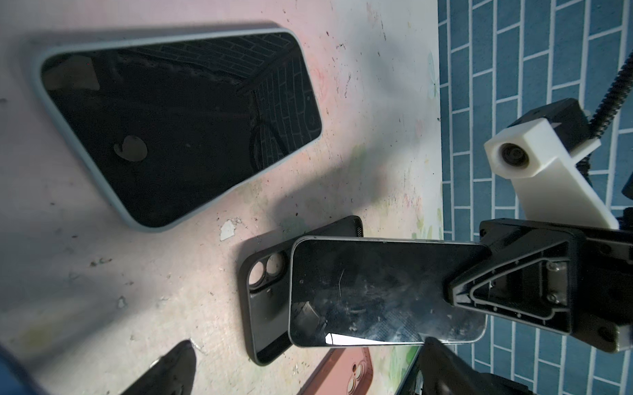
The point at (154, 225) sits 0.103 m from the camera.
A straight line from the point at (199, 314) to the point at (424, 36) would be 0.529 m long.
The 3D distance between the point at (391, 305) and the point at (154, 225) comes to 0.141 m.
Ranking the point at (123, 180) and the point at (222, 16) by depth, the farther comes out as the point at (222, 16).
For the point at (391, 305) versus the point at (424, 36), the deeper object is the point at (424, 36).
Given the point at (199, 314) and the point at (114, 26), the farther one from the lens is the point at (199, 314).
Measured point to point, the point at (114, 26) and the point at (222, 16) are 0.061 m apart.
